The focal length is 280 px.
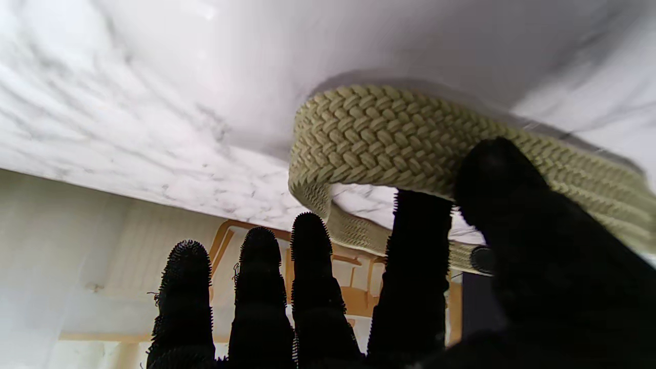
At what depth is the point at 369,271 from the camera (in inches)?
25.90

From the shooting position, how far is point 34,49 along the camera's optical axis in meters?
0.105

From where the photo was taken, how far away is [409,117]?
0.281ft

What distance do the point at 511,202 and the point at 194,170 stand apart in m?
0.215

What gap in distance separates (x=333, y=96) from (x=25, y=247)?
461mm

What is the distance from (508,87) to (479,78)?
1.1 centimetres

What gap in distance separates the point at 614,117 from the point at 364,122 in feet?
0.291

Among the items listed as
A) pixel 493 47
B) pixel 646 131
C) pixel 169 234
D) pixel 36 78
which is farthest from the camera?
pixel 169 234

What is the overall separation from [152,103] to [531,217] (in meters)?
0.151

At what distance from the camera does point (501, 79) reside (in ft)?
0.286

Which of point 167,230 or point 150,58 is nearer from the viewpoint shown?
point 150,58

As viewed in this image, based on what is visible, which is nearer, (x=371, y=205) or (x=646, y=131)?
(x=646, y=131)

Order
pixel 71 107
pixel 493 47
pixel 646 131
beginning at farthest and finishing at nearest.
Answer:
pixel 71 107 > pixel 646 131 > pixel 493 47

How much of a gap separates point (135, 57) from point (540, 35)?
0.129 metres

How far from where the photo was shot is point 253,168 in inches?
7.87

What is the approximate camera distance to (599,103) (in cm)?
9.1

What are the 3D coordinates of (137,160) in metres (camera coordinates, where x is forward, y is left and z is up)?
(0.217, 0.143, 0.022)

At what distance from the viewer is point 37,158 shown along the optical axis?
251 mm

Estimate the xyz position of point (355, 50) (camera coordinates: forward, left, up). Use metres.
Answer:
(0.085, -0.010, 0.041)

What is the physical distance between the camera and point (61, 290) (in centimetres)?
34.5

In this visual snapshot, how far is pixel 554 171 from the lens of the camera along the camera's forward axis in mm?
98

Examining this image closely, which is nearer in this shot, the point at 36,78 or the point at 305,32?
the point at 305,32

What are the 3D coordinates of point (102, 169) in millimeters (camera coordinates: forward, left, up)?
(257, 202, 17)
